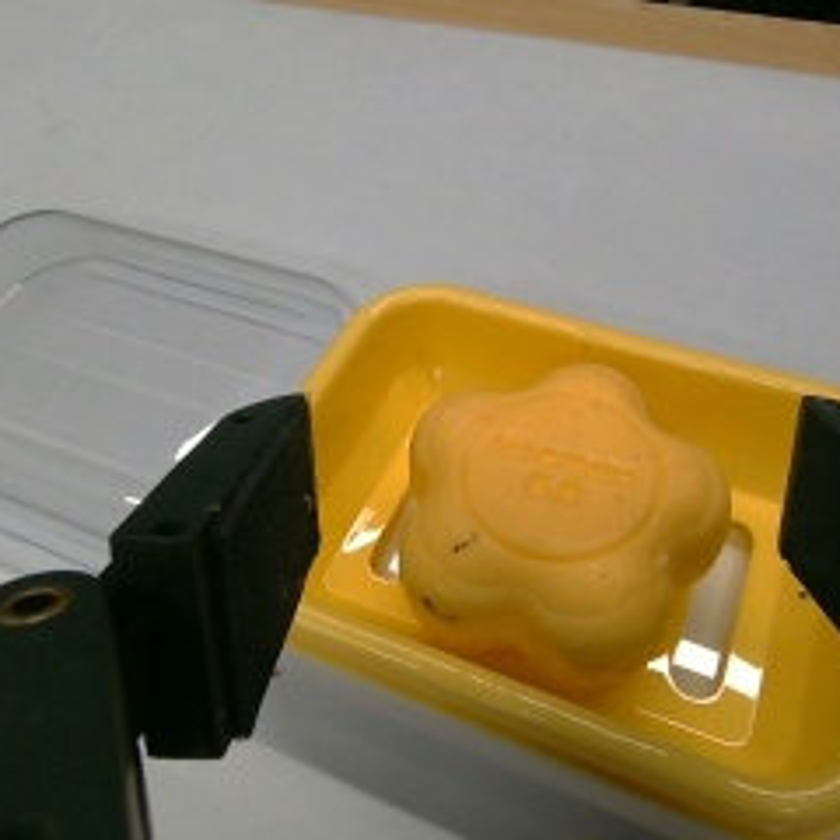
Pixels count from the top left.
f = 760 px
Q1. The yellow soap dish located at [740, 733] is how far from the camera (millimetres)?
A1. 149

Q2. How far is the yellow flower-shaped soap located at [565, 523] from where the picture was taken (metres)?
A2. 0.135

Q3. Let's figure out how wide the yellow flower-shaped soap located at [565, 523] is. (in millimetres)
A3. 58

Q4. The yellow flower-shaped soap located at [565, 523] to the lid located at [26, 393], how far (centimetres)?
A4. 17.3

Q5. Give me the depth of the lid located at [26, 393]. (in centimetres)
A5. 22.1

